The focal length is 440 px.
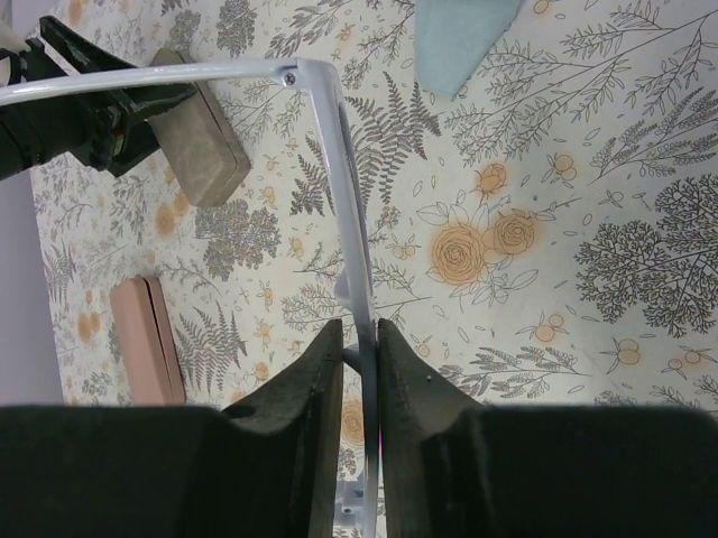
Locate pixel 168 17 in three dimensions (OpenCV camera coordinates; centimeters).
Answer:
(-21.5, -28.4, 48.1)

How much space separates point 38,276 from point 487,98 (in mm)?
844

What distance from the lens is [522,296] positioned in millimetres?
287

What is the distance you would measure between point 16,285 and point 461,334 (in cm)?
81.5

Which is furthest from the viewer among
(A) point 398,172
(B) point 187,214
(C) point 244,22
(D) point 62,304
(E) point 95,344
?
(D) point 62,304

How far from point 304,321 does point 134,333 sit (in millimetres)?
244

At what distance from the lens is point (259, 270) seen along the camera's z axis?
42.7 centimetres

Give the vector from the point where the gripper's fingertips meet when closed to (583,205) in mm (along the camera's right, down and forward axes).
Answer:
(134, -60, 113)

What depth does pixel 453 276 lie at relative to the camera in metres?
0.31

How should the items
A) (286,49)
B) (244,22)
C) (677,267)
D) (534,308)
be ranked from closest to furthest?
(677,267)
(534,308)
(286,49)
(244,22)

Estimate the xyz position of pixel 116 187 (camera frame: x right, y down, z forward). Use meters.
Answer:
(-0.326, -0.114, 0.575)

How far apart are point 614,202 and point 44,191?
0.81 m

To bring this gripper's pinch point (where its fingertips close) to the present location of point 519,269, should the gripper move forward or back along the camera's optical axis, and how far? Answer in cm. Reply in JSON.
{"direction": "forward", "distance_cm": 13.7}

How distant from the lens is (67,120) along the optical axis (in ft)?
1.16

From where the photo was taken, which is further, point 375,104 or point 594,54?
point 375,104

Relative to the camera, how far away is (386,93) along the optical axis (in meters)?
0.33

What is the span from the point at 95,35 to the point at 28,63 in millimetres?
283

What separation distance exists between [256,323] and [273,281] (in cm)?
5.0

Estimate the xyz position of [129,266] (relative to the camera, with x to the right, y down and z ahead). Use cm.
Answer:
(-30.5, -1.0, 57.0)

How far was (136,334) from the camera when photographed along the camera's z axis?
51.0cm

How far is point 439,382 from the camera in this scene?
0.09 metres

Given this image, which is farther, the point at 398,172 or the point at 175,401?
the point at 175,401

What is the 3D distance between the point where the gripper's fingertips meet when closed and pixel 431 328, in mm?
187

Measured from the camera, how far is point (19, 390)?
74.8cm

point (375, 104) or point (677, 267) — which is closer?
point (677, 267)

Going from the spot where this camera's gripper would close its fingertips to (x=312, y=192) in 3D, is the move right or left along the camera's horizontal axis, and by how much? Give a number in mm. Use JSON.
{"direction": "left", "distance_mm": 42}

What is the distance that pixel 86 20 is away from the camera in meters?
0.59
